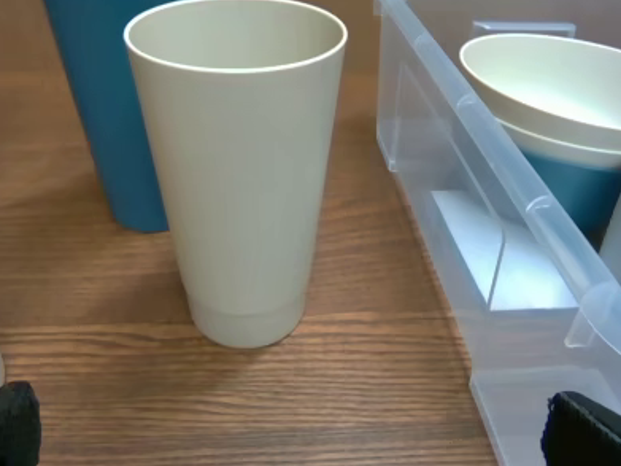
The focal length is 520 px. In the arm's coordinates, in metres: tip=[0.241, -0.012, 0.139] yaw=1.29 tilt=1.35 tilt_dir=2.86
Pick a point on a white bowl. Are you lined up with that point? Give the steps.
White bowl: pixel (574, 89)
Where the gripper would land if lowered vertically: below the image
Offset right in the image: about 0.227 m
Offset up in the image: about 0.345 m
Image right, in the arm's axes = (cos(yaw), sin(yaw)) = (cos(1.29), sin(1.29)) = (0.277, 0.961)
Image up, in the arm's axes = (-sin(yaw), cos(yaw)) = (-0.961, 0.277)
Move = offset right * image right + offset up * image up = 0.227 * (0.277, 0.961) + 0.345 * (-0.961, 0.277) = (-0.269, 0.314) m
New position = tip + move = (0.241, -0.012) + (-0.269, 0.314) = (-0.028, 0.302) m
Length of the move = sqrt((-0.269)^2 + 0.314^2) = 0.413 m
Lined up (within 0.02 m)? 0.413 >= 0.02, so no
